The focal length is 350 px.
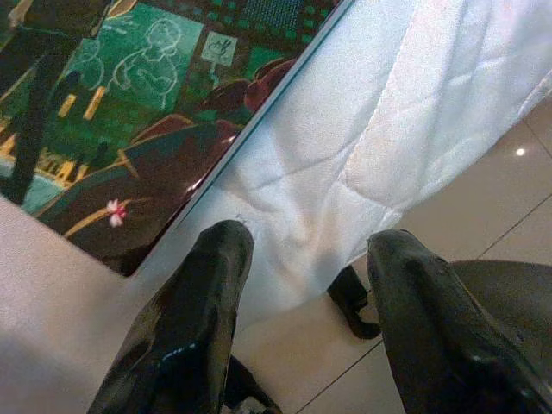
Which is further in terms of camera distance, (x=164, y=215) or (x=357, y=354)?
(x=357, y=354)

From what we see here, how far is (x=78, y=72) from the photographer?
0.102 m

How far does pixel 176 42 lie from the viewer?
10.4 cm

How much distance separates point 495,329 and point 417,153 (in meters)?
0.097

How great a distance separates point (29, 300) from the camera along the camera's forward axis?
111mm

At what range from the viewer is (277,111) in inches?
4.80

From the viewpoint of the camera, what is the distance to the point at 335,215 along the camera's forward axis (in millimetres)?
142

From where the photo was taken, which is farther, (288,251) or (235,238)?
(288,251)

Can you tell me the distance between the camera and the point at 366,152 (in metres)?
0.137

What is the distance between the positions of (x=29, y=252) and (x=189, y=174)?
0.193 ft

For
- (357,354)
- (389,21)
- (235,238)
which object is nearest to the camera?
(235,238)

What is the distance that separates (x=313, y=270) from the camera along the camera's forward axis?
14.6 cm

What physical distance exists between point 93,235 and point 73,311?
0.114ft

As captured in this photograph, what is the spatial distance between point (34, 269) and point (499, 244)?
80.8 centimetres

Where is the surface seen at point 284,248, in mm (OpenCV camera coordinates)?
(1, 16, 140)

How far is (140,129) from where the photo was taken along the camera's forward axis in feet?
0.330

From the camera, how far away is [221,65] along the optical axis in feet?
0.342

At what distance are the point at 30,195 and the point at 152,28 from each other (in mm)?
59

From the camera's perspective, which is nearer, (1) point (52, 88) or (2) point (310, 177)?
(1) point (52, 88)

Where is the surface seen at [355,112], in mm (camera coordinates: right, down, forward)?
(28, -35, 129)

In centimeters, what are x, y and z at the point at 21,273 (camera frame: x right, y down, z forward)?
(-8.1, 2.1, 11.0)

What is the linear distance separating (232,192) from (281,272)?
0.039 meters

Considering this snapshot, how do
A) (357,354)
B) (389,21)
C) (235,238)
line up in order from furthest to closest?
(357,354) > (389,21) > (235,238)
